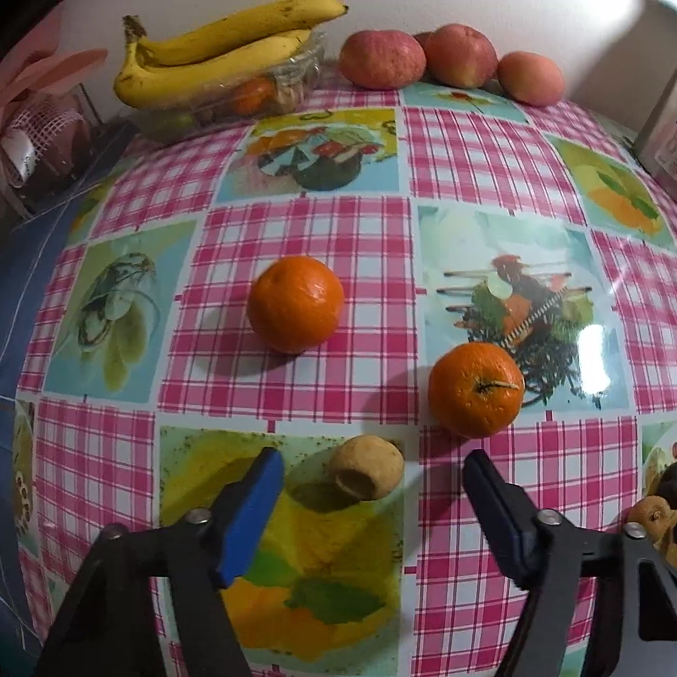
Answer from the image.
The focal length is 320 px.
open gripper how much for the orange seen at (297, 299)? I need it in mm. Number only.
38
